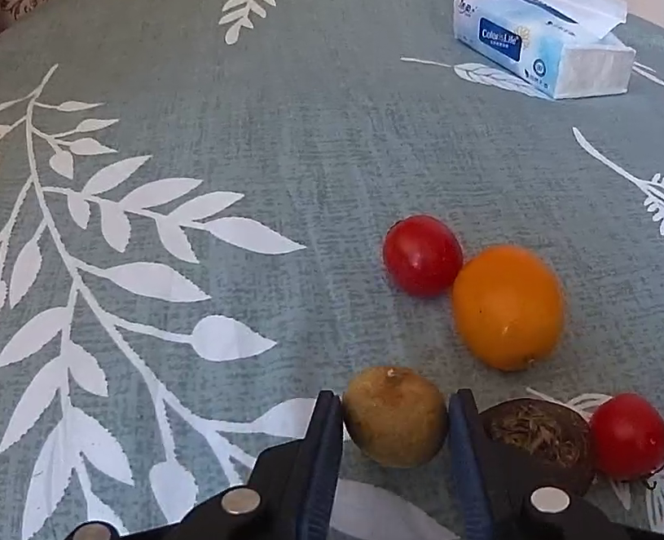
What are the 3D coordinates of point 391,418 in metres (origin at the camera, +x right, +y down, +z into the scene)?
(0.014, 0.036, 0.116)

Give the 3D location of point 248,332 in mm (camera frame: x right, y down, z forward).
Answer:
(-28, 21, 167)

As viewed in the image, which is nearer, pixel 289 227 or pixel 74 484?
pixel 74 484

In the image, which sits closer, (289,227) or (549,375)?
(549,375)

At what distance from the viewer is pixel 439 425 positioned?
4.65 inches

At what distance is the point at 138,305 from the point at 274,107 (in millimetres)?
148

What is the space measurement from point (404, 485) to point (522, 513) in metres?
0.064

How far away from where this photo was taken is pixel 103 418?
14.0 cm

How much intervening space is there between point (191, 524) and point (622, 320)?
0.174m

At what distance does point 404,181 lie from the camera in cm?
23.0

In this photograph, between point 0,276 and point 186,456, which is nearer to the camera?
point 186,456

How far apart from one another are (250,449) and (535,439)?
0.258 feet

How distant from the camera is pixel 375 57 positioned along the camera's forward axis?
0.329 meters

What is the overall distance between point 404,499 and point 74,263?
15.3 cm

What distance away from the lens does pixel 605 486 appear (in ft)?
0.415

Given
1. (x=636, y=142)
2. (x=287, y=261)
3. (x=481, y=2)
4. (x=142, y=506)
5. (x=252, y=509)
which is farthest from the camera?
(x=481, y=2)

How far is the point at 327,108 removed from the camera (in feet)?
0.893

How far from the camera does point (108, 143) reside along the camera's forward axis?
0.242m

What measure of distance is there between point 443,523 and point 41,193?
22.1cm

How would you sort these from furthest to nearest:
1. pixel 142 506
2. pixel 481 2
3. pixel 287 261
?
pixel 481 2 > pixel 287 261 > pixel 142 506

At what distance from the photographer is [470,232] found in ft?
0.682

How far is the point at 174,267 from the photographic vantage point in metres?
0.187

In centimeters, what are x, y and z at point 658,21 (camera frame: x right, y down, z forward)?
(85.0, -67.9, 101.3)
